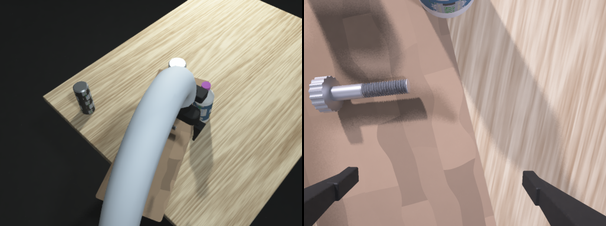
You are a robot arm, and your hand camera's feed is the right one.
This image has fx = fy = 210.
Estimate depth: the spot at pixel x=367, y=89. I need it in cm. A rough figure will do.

Estimated at 21 cm.

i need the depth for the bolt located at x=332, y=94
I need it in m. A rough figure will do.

About 0.21 m from the camera.

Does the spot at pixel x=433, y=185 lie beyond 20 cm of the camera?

Yes

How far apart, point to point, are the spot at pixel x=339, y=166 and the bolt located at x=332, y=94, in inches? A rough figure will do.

About 4 in.

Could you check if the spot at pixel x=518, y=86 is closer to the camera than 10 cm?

No

